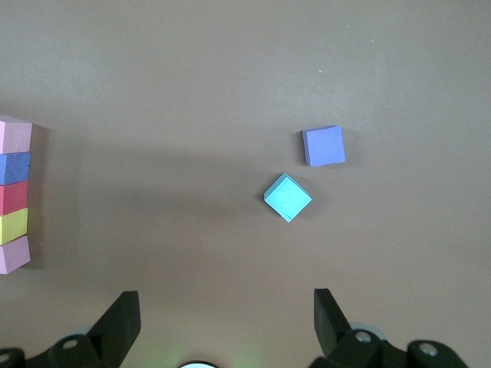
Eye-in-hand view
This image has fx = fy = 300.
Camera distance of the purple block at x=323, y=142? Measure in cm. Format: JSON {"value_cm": 50}
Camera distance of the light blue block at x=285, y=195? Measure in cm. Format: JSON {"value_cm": 52}
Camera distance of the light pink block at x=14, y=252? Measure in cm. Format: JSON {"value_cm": 60}
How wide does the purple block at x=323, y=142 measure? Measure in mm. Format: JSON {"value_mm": 64}
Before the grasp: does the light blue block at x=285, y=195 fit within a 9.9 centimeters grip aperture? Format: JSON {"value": true}
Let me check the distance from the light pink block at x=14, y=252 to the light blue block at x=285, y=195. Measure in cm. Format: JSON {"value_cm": 56}
